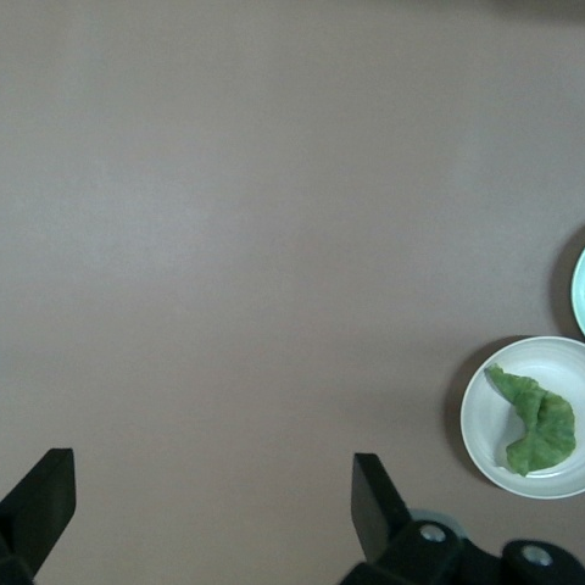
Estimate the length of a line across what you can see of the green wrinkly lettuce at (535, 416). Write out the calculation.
Physical size ≈ 11.5 cm
Opposite edges: (526, 376), (548, 466)
Size in pixels = √((548 - 526)² + (466 - 376)²) = 93 px
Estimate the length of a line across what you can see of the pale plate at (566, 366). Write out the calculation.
Physical size ≈ 19.9 cm
Opposite edges: (545, 336), (545, 497)
Size in pixels = 497 - 336 = 161 px
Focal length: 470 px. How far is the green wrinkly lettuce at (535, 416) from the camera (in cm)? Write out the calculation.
Distance from the camera = focal length · physical size / size in pixels = 470 · 11.5 / 93 = 58.1 cm
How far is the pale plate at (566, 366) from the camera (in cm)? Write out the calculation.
Distance from the camera = focal length · physical size / size in pixels = 470 · 19.9 / 161 = 58.1 cm
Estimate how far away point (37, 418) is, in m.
0.653
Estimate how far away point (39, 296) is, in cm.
64.4
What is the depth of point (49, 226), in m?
0.638
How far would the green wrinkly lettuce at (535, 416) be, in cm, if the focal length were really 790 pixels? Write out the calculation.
Distance from the camera = focal length · physical size / size in pixels = 790 · 11.5 / 93 = 97.7 cm
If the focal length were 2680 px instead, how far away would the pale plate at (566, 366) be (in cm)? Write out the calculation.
Distance from the camera = focal length · physical size / size in pixels = 2680 · 19.9 / 161 = 331.3 cm
